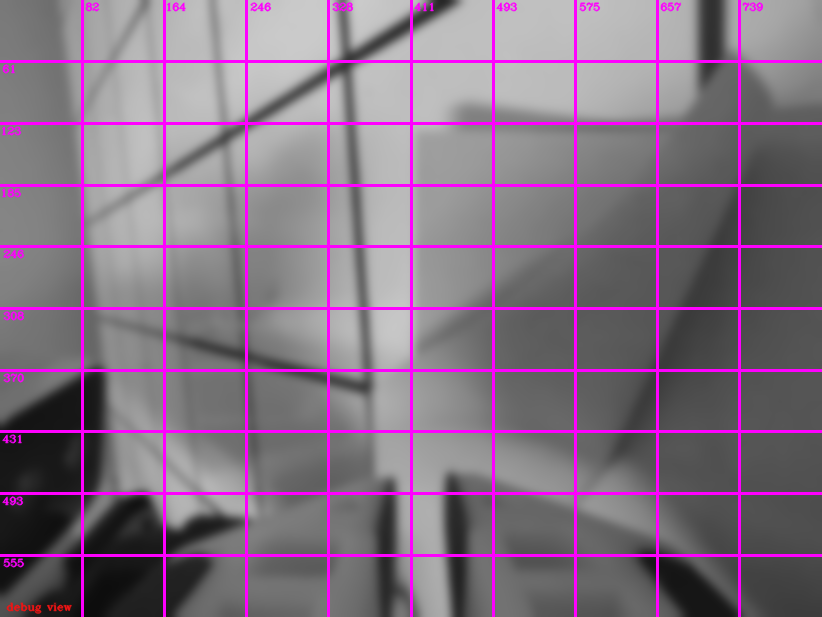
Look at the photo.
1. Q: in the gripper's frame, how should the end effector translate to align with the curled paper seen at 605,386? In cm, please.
right 3.6 cm, up 1.6 cm
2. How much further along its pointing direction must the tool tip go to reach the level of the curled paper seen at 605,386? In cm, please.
~1.4 cm
